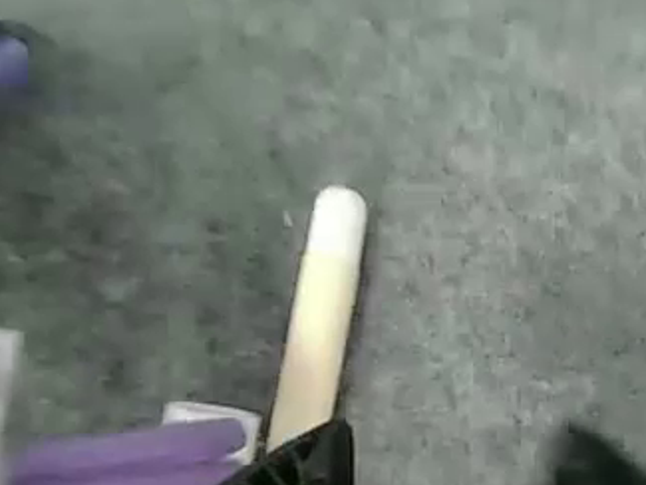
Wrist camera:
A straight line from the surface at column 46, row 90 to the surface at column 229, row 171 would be six centimetres long.
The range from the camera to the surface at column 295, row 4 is twenty-two centimetres.
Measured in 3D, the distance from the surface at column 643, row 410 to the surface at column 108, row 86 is fifteen centimetres.
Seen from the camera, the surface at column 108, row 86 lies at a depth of twenty-three centimetres.
